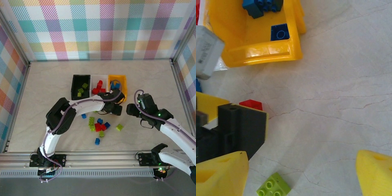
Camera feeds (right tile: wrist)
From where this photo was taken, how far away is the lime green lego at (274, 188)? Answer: It's about 207 millimeters away.
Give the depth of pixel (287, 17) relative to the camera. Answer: It's roughly 184 millimeters from the lens.
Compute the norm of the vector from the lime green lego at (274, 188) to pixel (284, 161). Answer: I'd say 36 millimeters.
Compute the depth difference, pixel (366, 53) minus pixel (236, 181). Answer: Pixel (366, 53) sits 136 millimeters further back.
